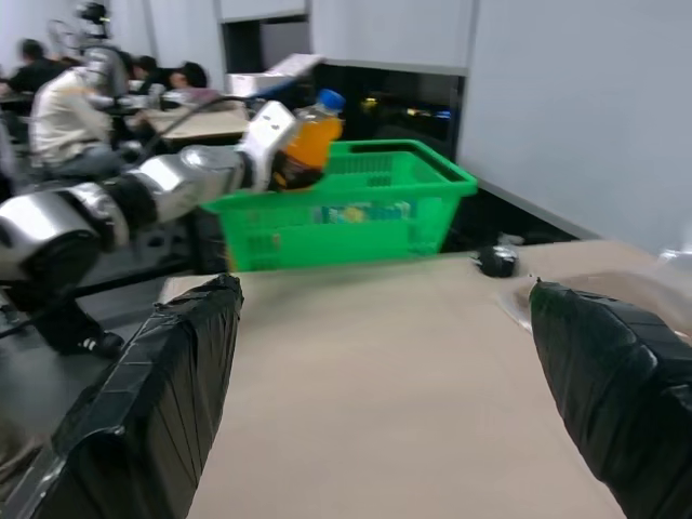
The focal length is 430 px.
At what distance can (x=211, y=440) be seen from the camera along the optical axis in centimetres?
8.0

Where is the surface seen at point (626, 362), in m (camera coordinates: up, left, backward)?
(-0.016, -0.044, -0.067)

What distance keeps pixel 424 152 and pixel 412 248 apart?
0.217m

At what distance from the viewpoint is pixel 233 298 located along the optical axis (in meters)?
0.095

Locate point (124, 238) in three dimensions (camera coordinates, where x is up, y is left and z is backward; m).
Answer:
(0.022, 0.204, -0.396)

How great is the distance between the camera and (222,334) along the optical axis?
0.285ft

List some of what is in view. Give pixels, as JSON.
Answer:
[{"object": "basket", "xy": [346, 204]}]

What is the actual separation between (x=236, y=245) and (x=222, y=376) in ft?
1.801

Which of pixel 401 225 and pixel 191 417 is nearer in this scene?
pixel 191 417

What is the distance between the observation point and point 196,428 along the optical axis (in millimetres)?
72

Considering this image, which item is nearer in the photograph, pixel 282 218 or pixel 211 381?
pixel 211 381

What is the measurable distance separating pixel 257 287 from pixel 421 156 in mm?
407

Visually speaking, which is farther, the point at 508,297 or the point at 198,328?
the point at 508,297

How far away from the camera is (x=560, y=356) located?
0.284 ft

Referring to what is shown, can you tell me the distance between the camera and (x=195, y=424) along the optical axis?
0.071m

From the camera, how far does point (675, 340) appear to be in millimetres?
67

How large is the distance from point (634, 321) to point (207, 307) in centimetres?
7.5

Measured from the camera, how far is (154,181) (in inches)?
16.38
